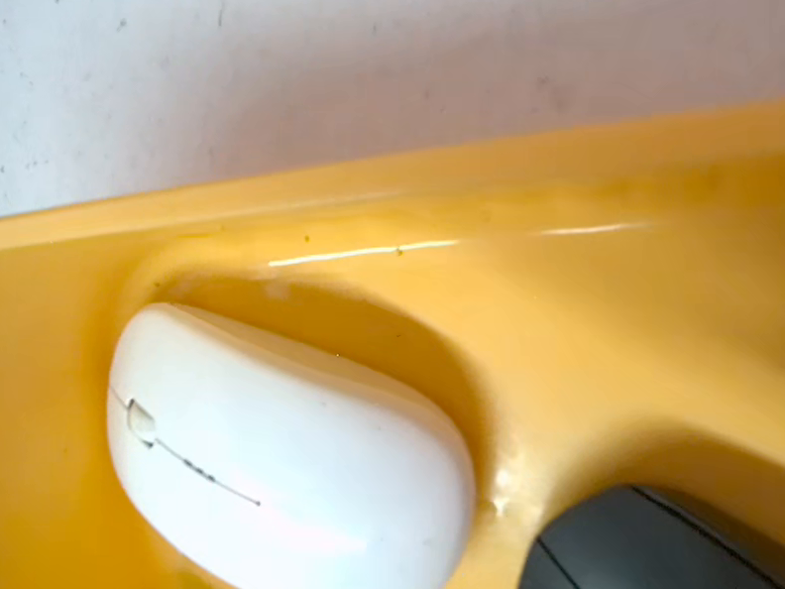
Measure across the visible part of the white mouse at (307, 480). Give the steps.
Physical size ≈ 9.8 cm
Edge pixels: (108, 405), (466, 540)
Size in the image = √((466 − 108)² + (540 − 405)²) = 383 px
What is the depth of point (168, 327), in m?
0.167
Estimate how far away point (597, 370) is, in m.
0.152
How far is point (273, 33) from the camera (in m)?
0.169
